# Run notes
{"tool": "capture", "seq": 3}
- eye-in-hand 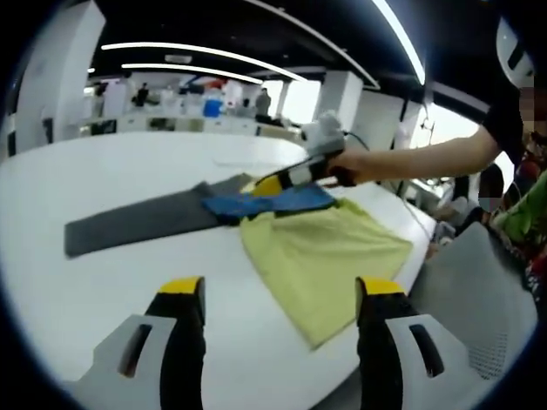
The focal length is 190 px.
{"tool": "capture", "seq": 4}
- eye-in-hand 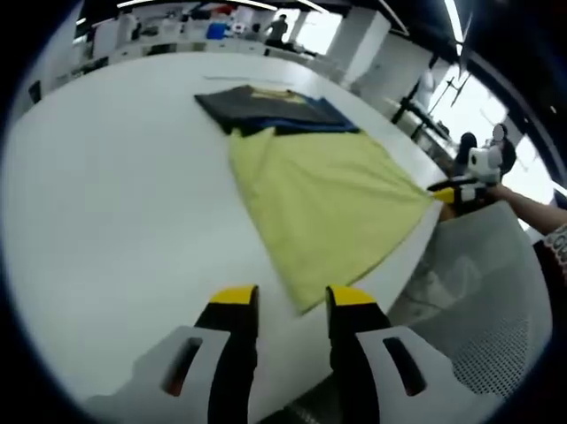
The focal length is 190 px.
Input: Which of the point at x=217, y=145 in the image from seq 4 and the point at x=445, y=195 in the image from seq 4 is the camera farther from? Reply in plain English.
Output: Looks like the point at x=445, y=195 in the image from seq 4.
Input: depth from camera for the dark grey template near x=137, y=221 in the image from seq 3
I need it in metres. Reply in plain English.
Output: Estimated at 0.244 meters.
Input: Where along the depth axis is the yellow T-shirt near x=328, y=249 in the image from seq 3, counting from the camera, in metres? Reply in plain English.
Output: Estimated at 0.301 meters.
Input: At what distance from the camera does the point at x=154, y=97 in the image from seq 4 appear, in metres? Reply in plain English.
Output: 0.248 meters from the camera.
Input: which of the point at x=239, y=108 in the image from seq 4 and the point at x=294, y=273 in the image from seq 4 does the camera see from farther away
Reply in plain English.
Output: It would be the point at x=239, y=108 in the image from seq 4.
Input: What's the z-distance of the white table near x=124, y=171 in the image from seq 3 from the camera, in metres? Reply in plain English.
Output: About 0.379 meters from the camera.
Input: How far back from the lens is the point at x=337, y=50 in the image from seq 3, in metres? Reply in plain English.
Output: Estimated at 2.446 meters.
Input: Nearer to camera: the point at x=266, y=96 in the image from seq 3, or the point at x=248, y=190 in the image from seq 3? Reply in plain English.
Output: It looks like the point at x=248, y=190 in the image from seq 3 is nearer.
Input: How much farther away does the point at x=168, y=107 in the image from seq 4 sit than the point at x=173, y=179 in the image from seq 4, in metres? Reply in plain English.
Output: 0.077 meters, approximately.
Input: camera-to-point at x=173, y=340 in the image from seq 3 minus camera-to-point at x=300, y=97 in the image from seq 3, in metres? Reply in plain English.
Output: About -5.010 meters.
